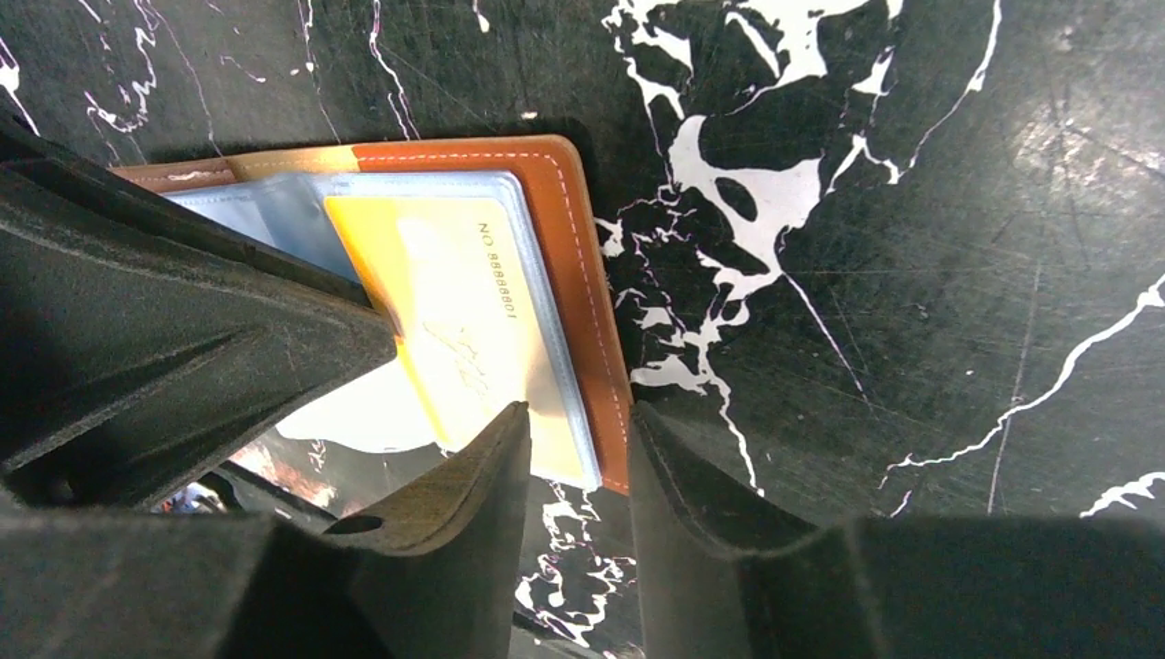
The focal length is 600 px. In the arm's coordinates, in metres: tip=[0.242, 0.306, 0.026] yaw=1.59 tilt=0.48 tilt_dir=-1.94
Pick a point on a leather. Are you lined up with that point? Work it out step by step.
Leather: pixel (540, 157)
Where the gripper would land: (578, 407)
Gap right in the picture: about -0.009 m
Gap up in the picture: about 0.063 m
Picture right, in the arm's axes = (cos(yaw), sin(yaw)) = (cos(1.59), sin(1.59)) = (-0.019, 1.000)
Picture up, in the arm's axes = (-sin(yaw), cos(yaw)) = (-1.000, -0.019)
Move = gap right * picture right + gap up * picture up = -0.009 * (-0.019, 1.000) + 0.063 * (-1.000, -0.019) = (-0.063, -0.010) m
Target = tip + move = (0.242, 0.306) + (-0.063, -0.010) = (0.179, 0.296) m
Distance to move = sqrt((-0.063)^2 + (-0.010)^2) = 0.064 m
Lined up (within 0.02 m)? 0.064 >= 0.02, so no
